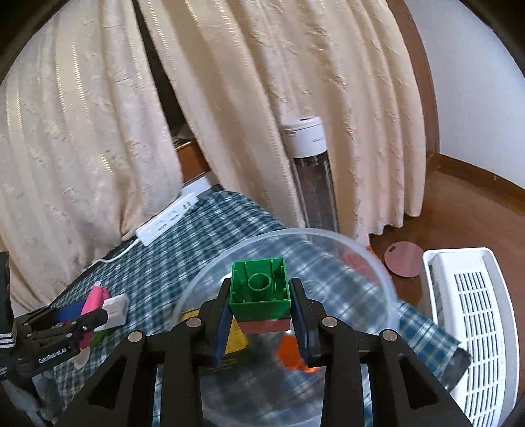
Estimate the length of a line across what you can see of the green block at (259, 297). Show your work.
Physical size ≈ 3.3 cm
Edge pixels: (256, 260), (261, 320)
Size in the image = √((261 - 256)² + (320 - 260)²) = 60 px
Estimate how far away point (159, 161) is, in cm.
39.9
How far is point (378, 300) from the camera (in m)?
0.169
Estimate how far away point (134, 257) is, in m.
0.428
